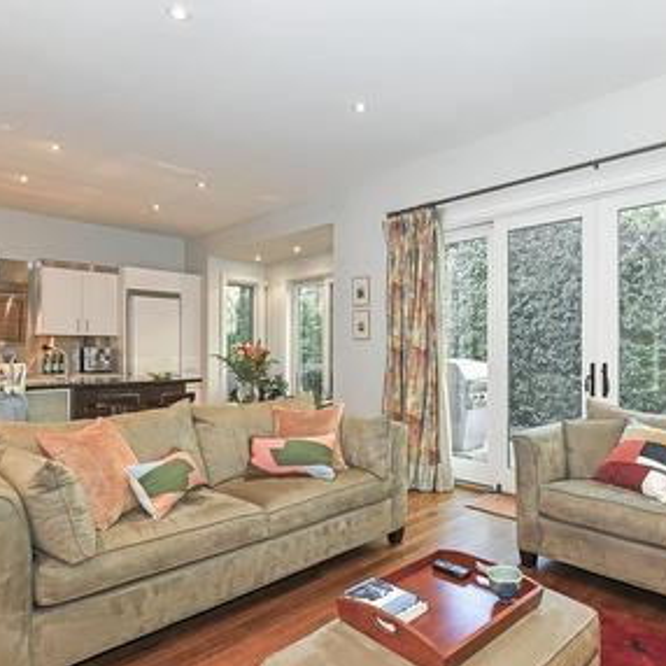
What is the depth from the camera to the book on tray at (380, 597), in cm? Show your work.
Edges: (353, 585), (423, 613)
Actual span across the view ~ 22.7 cm
Span in pixels = sqrt((423 - 353)**2 + (613 - 585)**2) = 75 px
Focal length ~ 530 px
Distance from the camera = focal length * actual span / span in pixels = 530 * 22.7 / 75 = 160.4 cm
